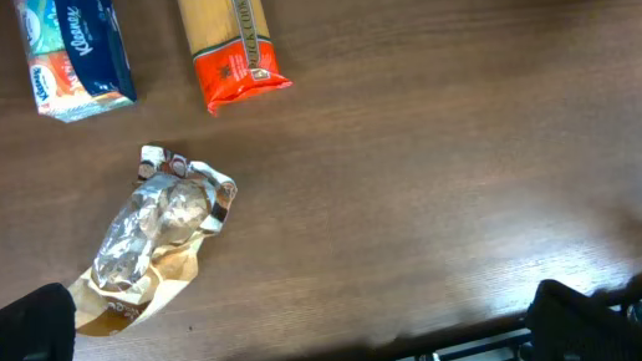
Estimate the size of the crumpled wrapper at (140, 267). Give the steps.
True span: about 18.1 cm
Edge pixels: (106, 335), (195, 160)
Span in pixels = sqrt((195 - 106)^2 + (335 - 160)^2) = 196 px
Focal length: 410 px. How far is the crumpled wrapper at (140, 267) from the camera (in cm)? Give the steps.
Depth = focal length * true span / span in pixels = 410 * 18.1 / 196 = 37.9 cm
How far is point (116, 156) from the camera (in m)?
0.41
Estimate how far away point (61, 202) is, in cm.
40.6
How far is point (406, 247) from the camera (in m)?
0.43
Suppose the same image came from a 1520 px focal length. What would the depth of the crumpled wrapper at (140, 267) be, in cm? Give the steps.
Depth = focal length * true span / span in pixels = 1520 * 18.1 / 196 = 140.4 cm
